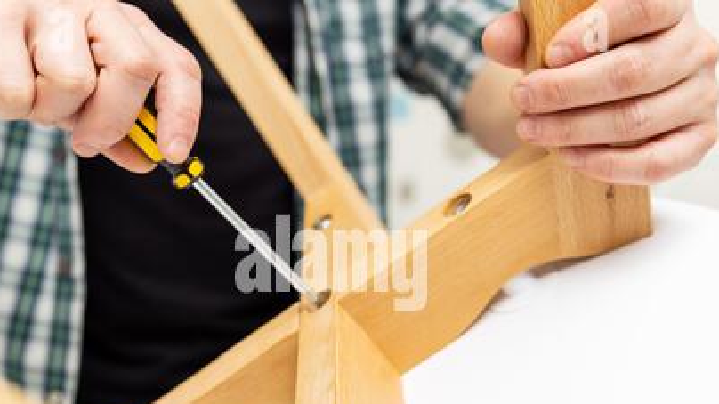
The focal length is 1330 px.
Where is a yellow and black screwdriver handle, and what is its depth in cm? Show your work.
Position in the image: (153, 153)
Edge pixels: (136, 123), (193, 184)
Span in pixels = √((193 - 136)² + (184 - 123)²) = 83 px
Real span ≈ 3.9 cm
Depth = focal length × real span / span in pixels = 1330 × 3.9 / 83 = 62.5 cm
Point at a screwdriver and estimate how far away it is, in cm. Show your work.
Position in the image: (201, 187)
Edge pixels: (136, 123), (321, 305)
Span in pixels = √((321 - 136)² + (305 - 123)²) = 260 px
Real span ≈ 12.1 cm
Depth = focal length × real span / span in pixels = 1330 × 12.1 / 260 = 61.9 cm
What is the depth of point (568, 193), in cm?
62.0
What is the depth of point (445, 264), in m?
0.63
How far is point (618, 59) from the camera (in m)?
0.60
